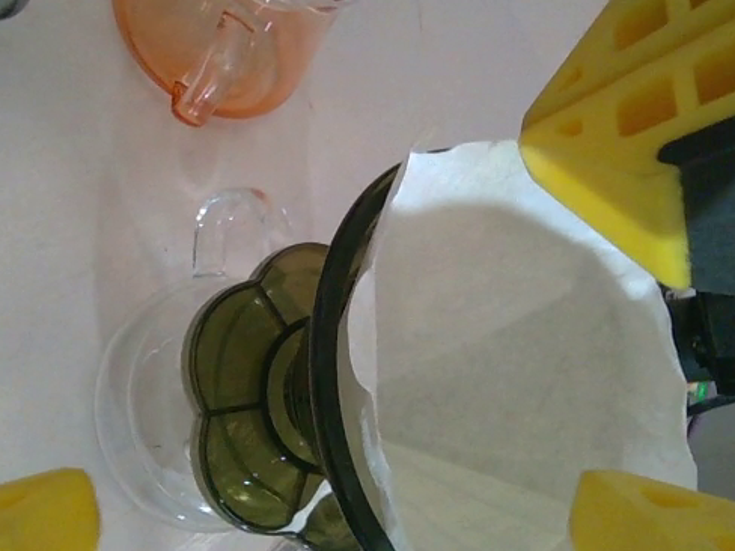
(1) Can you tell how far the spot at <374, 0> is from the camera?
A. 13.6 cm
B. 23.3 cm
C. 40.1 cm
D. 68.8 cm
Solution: C
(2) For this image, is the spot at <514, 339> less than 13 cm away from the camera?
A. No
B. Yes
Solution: A
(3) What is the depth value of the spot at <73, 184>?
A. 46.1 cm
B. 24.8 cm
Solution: B
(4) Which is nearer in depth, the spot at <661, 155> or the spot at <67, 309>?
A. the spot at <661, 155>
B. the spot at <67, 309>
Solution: A
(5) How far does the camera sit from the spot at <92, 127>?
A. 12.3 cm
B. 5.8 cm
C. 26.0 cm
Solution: C
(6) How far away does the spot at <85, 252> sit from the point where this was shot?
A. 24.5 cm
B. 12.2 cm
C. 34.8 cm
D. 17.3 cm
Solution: A
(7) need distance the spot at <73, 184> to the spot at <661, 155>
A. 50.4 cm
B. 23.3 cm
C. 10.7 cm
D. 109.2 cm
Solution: B
